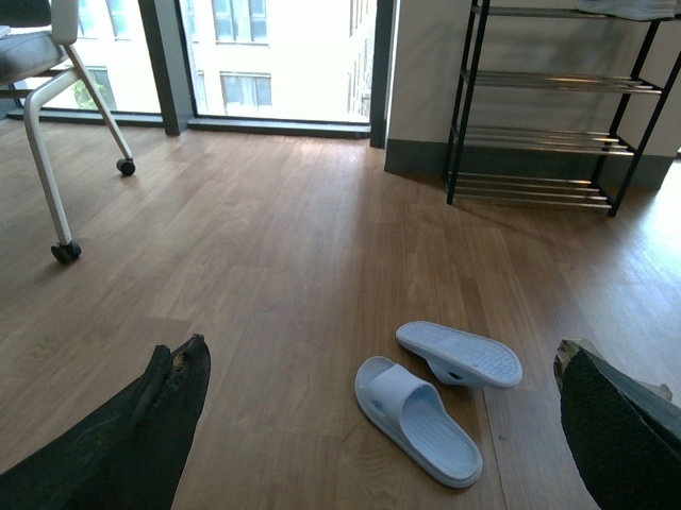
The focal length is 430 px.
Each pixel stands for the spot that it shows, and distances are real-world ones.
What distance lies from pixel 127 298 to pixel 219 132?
1.172 metres

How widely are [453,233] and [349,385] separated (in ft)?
1.904

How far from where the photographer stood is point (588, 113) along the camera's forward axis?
4.102 ft

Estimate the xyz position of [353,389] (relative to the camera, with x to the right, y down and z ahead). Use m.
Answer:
(0.023, 0.213, 0.699)

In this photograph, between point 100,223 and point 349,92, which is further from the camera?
point 349,92

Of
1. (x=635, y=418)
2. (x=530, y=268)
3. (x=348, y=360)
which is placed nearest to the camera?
(x=635, y=418)

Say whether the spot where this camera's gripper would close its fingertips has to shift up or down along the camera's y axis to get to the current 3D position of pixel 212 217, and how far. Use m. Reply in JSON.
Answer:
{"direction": "up", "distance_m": 0.143}

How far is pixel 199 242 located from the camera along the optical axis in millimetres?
1090

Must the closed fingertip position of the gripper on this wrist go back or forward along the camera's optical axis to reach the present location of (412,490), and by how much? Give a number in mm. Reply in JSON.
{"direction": "forward", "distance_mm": 467}

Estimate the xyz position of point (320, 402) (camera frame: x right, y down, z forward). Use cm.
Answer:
(-3.0, 22.8, 67.8)

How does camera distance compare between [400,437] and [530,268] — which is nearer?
[400,437]

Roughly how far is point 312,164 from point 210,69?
0.736 m

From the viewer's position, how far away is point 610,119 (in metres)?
1.256

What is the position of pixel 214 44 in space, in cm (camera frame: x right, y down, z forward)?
(-53.9, -93.0, 181.1)

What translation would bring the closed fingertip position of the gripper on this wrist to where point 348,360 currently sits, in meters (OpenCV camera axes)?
(0.006, 0.156, 0.646)

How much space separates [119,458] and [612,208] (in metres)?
1.412

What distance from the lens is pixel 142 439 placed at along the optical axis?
71 millimetres

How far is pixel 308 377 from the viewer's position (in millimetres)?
717

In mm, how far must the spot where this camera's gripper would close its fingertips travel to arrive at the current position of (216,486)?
572

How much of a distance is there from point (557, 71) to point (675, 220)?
53.6 cm

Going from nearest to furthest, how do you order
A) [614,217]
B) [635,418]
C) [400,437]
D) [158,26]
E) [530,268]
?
[635,418]
[400,437]
[530,268]
[614,217]
[158,26]

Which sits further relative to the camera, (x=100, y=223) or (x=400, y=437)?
(x=100, y=223)

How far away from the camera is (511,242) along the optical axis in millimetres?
1085

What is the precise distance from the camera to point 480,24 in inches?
39.83

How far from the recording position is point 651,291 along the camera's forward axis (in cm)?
90.9

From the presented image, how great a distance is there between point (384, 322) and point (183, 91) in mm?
1422

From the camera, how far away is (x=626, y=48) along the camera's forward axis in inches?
44.23
